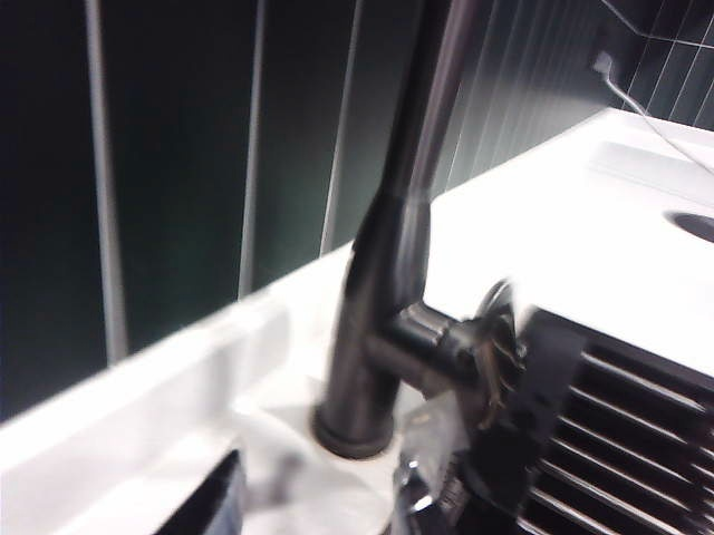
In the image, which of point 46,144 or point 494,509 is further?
point 494,509

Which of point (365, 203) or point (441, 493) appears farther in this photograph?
point (365, 203)

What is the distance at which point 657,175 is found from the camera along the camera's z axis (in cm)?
105.2

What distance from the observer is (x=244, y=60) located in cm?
21.3

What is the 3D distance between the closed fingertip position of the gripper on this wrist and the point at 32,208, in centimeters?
12.9

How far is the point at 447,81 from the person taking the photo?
196mm

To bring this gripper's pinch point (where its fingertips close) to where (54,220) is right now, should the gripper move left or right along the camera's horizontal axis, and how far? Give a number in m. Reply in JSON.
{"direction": "left", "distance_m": 0.093}

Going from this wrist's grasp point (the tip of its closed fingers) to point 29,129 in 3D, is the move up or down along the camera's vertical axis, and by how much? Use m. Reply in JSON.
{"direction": "up", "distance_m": 0.079}

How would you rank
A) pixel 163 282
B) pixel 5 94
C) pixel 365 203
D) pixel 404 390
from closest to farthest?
1. pixel 5 94
2. pixel 163 282
3. pixel 404 390
4. pixel 365 203

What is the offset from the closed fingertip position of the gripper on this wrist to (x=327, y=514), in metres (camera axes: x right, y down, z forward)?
(-0.009, 0.076, 0.140)

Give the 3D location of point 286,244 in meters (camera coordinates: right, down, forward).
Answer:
(-0.047, -0.014, 0.293)

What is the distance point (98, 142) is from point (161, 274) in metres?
0.07

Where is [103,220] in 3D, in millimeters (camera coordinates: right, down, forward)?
(-95, -17, 183)

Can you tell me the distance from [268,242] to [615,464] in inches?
12.45

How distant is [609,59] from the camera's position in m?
1.02

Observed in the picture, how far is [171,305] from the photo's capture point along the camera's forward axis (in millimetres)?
230

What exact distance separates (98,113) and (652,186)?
1.04 metres

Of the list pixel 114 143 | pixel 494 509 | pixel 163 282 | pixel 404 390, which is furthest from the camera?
pixel 404 390

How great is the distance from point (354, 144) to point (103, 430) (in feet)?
0.68

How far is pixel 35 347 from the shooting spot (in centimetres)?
17.9

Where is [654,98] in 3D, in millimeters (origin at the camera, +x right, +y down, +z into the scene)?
(872, -516, 1542)

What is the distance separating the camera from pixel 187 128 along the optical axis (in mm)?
200

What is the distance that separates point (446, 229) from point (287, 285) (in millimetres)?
251

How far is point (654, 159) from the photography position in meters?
1.08

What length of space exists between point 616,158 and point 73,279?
118.5 centimetres

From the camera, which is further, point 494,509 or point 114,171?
point 494,509

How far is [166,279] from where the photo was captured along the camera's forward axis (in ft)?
0.73
